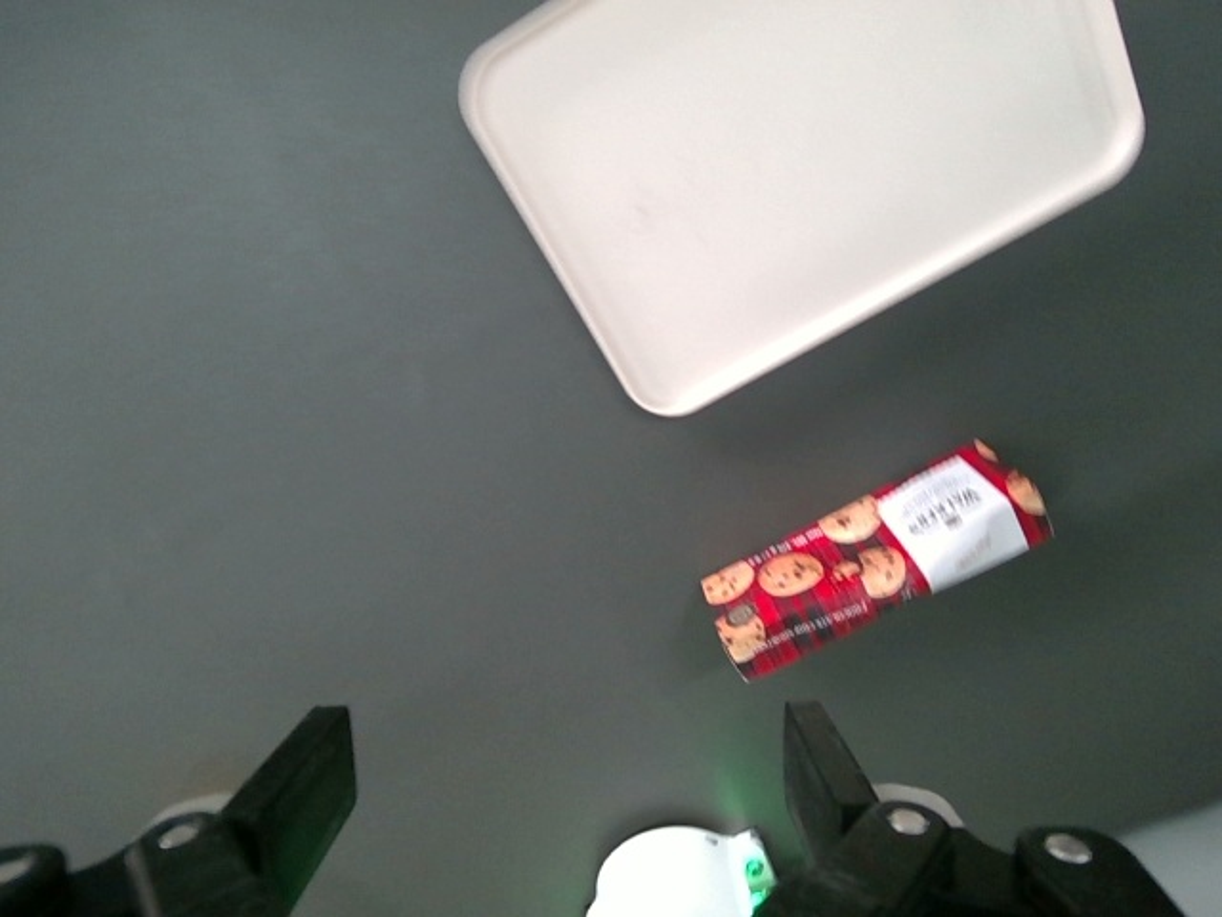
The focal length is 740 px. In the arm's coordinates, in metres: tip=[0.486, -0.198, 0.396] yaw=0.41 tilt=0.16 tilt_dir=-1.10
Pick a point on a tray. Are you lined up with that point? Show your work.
Tray: pixel (736, 176)
Going straight down, the gripper lands at: (590, 370)
Gap right in the picture: about 0.099 m
Gap up in the picture: about 0.129 m
Picture right, in the arm's axes = (cos(yaw), sin(yaw)) = (cos(0.41), sin(0.41)) = (0.917, 0.399)
Picture up, in the arm's axes = (-sin(yaw), cos(yaw)) = (-0.399, 0.917)
Move = gap right * picture right + gap up * picture up = 0.099 * (0.917, 0.399) + 0.129 * (-0.399, 0.917) = (0.039, 0.158) m
New position = tip + move = (0.486, -0.198) + (0.039, 0.158) = (0.525, -0.040) m
Length of the move = sqrt(0.039^2 + 0.158^2) = 0.163 m
Lined up (within 0.02 m)? 0.163 >= 0.02, so no
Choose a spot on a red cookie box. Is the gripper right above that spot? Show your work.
Red cookie box: pixel (930, 530)
Going straight down, the gripper lands at: (590, 370)
Gap right in the picture: about 0.236 m
Gap up in the picture: about -0.106 m
Picture right, in the arm's axes = (cos(yaw), sin(yaw)) = (cos(0.41), sin(0.41)) = (0.917, 0.399)
Picture up, in the arm's axes = (-sin(yaw), cos(yaw)) = (-0.399, 0.917)
Move = gap right * picture right + gap up * picture up = 0.236 * (0.917, 0.399) + (-0.106) * (-0.399, 0.917) = (0.259, -0.003) m
New position = tip + move = (0.486, -0.198) + (0.259, -0.003) = (0.745, -0.201) m
Length of the move = sqrt(0.259^2 + (-0.003)^2) = 0.259 m
Lined up (within 0.02 m)? 0.259 >= 0.02, so no
